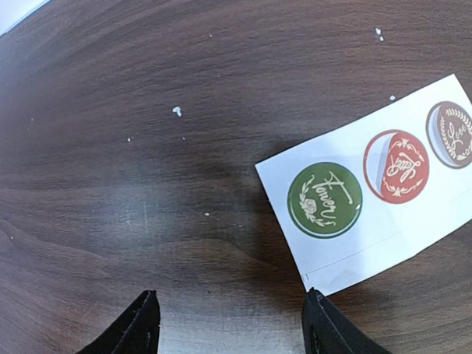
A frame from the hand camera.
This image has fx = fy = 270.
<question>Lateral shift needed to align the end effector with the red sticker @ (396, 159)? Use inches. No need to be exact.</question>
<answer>right: 3 inches</answer>
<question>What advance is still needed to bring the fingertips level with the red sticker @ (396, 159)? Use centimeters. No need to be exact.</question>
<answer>3 centimeters</answer>
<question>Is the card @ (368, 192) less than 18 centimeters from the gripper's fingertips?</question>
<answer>yep</answer>
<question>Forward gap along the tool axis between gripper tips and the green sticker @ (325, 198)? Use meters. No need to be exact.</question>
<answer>0.03 meters</answer>
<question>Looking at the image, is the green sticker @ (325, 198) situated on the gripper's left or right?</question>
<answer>right</answer>
